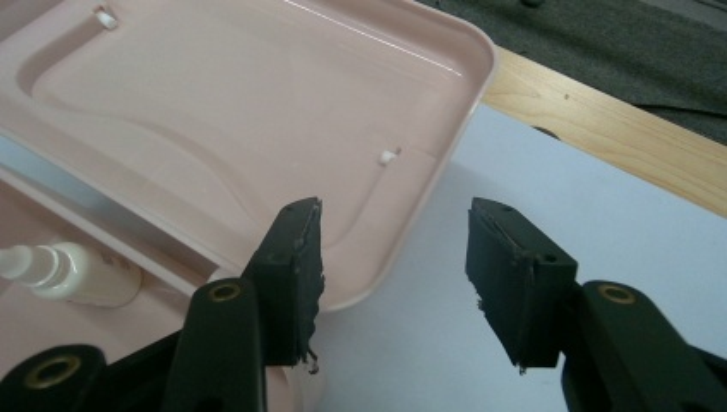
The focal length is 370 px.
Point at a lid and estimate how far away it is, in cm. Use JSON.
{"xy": [223, 107], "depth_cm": 17.8}
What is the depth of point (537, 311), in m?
0.072
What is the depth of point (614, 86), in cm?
105.8
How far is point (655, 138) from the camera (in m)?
0.299
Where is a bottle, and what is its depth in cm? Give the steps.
Position in the image: (67, 270)
Edges: (66, 299), (73, 245)
Apparent size = sqrt((73 - 66)^2 + (299 - 245)^2) = 54 px
Actual size: about 2.7 cm
Depth = focal length * actual size / apparent size = 370 * 2.7 / 54 = 18.5 cm
